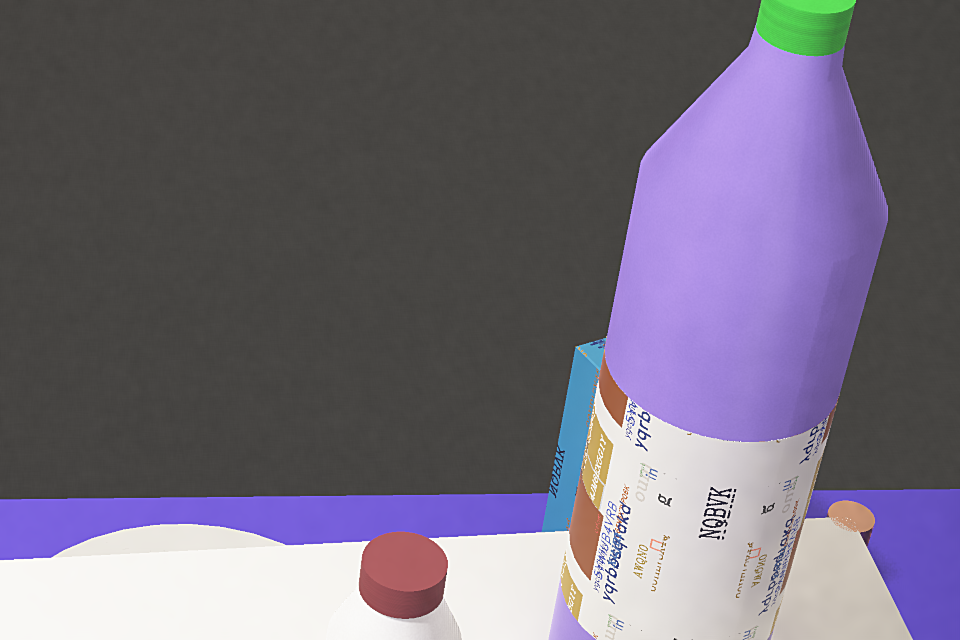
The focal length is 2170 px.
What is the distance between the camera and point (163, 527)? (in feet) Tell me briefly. The depth is 3.9 ft.
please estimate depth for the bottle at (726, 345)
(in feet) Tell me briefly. Estimated at 2.4 ft.
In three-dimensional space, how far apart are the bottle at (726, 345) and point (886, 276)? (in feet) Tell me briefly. Close to 6.4 ft.
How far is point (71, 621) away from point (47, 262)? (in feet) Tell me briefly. That's roughly 5.4 ft.
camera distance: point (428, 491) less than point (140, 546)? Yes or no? No.
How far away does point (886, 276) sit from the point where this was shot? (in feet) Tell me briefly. Its depth is about 8.7 ft.
